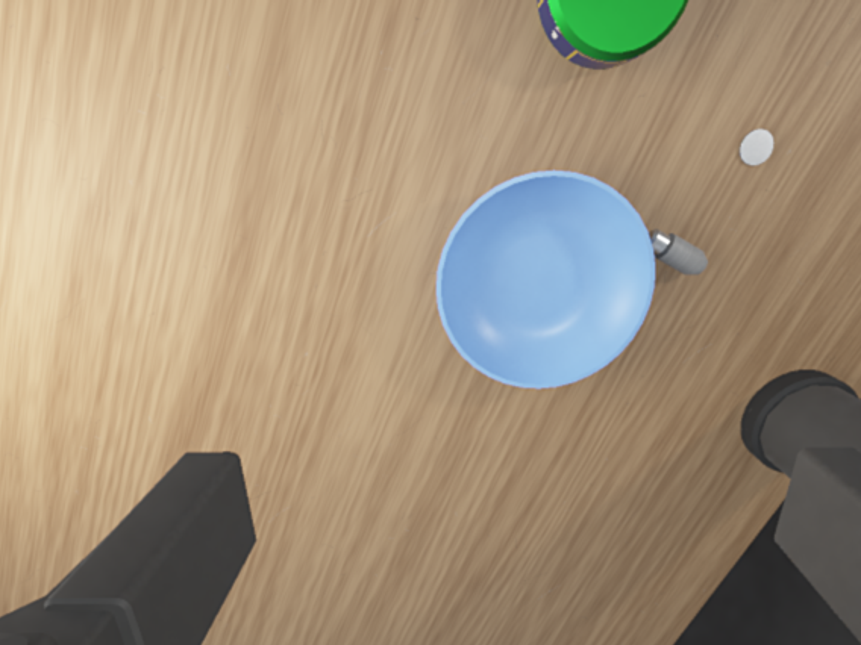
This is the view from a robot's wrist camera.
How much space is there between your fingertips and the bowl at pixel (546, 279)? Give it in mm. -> approximately 296 millimeters
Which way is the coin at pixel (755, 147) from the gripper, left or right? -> right
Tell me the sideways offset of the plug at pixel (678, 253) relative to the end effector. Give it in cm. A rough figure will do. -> right: 14 centimeters
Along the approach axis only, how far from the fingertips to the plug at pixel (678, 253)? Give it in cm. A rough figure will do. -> approximately 28 centimeters
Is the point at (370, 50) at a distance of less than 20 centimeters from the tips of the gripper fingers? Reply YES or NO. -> NO
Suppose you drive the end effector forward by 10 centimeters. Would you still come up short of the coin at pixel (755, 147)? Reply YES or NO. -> YES
